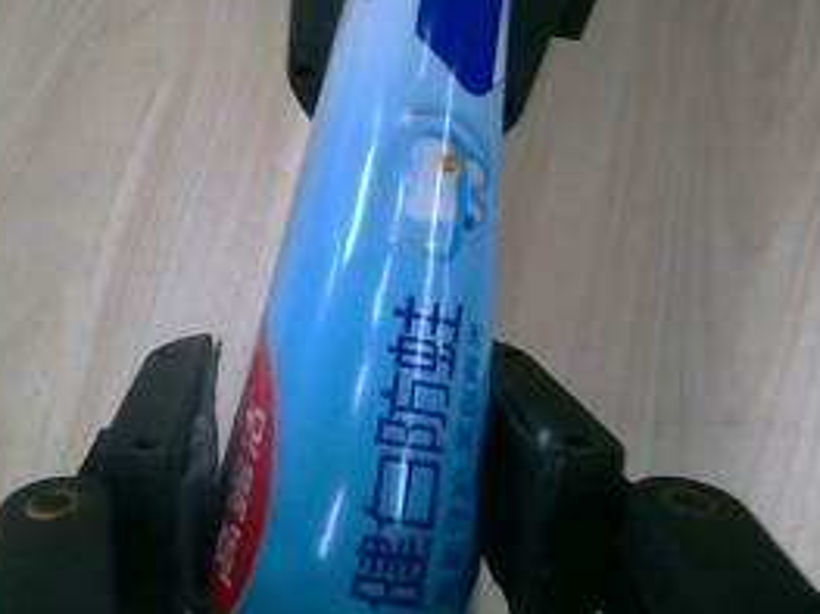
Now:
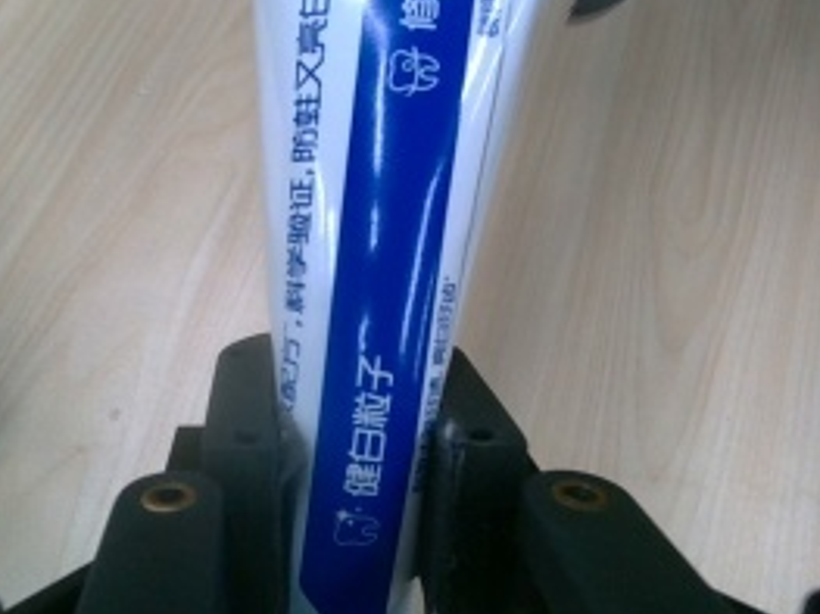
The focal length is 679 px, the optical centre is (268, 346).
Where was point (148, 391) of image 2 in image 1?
[72, 363]
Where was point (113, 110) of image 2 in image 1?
[6, 7]
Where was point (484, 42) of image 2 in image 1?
moved
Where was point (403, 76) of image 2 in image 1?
moved
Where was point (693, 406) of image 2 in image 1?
[783, 322]
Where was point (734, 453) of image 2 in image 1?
out of view
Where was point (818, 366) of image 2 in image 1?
out of view
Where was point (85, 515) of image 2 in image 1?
hidden
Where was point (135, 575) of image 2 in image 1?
on the gripper
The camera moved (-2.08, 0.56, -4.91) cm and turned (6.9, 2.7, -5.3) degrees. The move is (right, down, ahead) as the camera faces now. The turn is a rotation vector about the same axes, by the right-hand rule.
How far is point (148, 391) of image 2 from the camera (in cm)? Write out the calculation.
In image 1: (72, 363)
Lens distortion: small
With the camera's turn undone = (72, 363) rotated by (-6.9, -2.7, 5.3) degrees = (30, 426)
Parallax in x = 30 − 148 = -118 px
Pixels from centre = 30 − 268 = -238 px
Depth = (focal length × move right − pixels from centre × move ahead) / parallax = (679 × (-2.08) − (-238) × (-4.91)) / (-118) = (-1412.32 − 1168.58) / (-118) = -2580.9 / (-118) = 21.9 cm
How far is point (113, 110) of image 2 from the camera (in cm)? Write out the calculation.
In image 1: (6, 7)
Lens distortion: small
With the camera's turn undone = (6, 7) rotated by (-6.9, -2.7, 5.3) degrees = (11, 76)
Parallax in x = 11 − 113 = -102 px
Pixels from centre = 11 − 268 = -257 px
Depth = (focal length × move right − pixels from centre × move ahead) / parallax = (679 × (-2.08) − (-257) × (-4.91)) / (-102) = (-1412.32 − 1261.87) / (-102) = -2674.19 / (-102) = 26.2 cm
